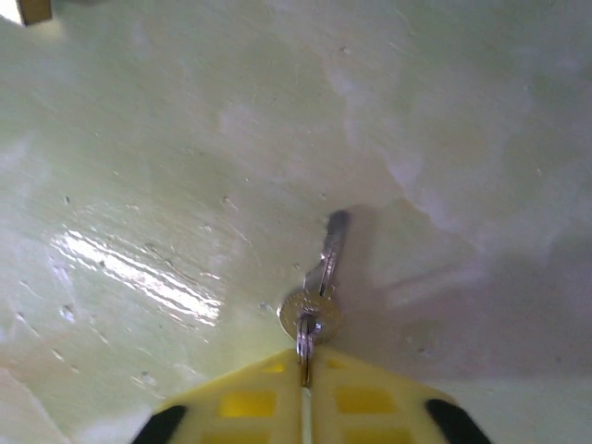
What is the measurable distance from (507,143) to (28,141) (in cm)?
11.8

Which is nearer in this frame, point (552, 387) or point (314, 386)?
point (314, 386)

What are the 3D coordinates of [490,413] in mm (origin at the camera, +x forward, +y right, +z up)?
(93, 50, -50)

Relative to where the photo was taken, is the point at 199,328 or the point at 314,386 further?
the point at 199,328

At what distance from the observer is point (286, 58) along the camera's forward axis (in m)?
0.085

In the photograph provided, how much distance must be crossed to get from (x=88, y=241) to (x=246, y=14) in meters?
0.069

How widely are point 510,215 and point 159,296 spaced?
90mm

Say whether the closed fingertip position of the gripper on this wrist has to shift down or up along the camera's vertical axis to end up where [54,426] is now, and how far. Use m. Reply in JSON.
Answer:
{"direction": "down", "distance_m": 0.021}

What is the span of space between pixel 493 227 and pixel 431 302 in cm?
2.4

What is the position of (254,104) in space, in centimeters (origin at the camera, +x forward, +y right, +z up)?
(8.6, -1.1, 2.8)

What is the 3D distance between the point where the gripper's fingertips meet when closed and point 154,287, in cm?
4.4

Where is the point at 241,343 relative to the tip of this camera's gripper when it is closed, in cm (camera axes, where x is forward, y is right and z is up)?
(0.2, -1.7, 0.5)

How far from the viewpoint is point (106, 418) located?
10.0 cm

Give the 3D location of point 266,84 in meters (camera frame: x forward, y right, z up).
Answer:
(0.086, -0.008, 0.033)

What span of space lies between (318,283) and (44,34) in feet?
0.298

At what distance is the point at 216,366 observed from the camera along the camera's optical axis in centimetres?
9.6

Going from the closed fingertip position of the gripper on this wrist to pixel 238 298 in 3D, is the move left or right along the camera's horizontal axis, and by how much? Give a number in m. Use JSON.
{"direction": "left", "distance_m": 0.017}

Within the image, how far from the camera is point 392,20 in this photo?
0.082 meters

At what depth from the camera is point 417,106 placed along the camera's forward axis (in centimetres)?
8.4

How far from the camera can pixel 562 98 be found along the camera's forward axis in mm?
82

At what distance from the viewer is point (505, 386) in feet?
0.302

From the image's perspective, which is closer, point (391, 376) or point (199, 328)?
point (391, 376)

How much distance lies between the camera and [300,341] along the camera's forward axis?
3.58 inches

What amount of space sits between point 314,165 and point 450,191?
0.110 ft

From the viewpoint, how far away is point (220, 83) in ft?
0.283
